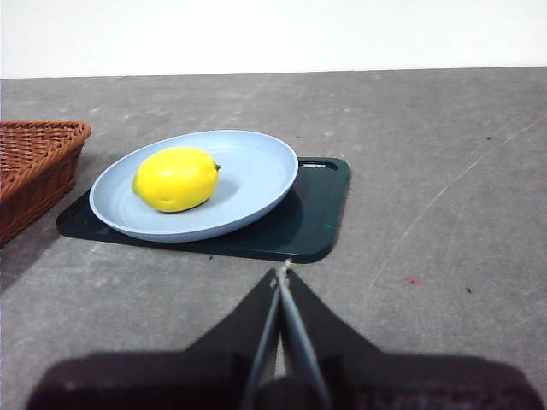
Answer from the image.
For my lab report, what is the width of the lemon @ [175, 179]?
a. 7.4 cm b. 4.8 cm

a

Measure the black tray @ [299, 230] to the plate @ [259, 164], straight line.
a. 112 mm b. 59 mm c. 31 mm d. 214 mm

a

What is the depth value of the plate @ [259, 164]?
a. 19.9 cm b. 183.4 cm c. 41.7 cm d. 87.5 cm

c

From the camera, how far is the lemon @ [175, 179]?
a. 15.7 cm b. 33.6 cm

b

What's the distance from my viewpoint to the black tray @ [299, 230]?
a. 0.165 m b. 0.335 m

b

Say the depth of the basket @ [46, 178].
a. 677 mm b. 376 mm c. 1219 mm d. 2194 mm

b

